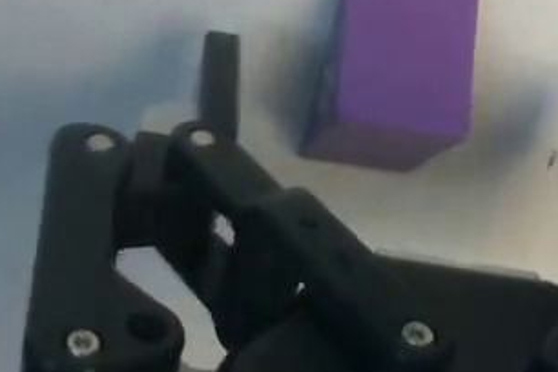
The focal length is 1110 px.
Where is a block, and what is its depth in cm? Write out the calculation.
Pixel: (396, 50)
Edge pixels: (333, 45), (473, 67)
Span in the image = sqrt((473 - 333)**2 + (67 - 45)**2) = 142 px
True span ~ 3.0 cm
Depth = focal length * true span / span in the image = 1110 * 3.0 / 142 = 23.5 cm
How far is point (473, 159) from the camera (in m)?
0.274
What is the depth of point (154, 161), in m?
0.185
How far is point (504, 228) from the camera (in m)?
0.288
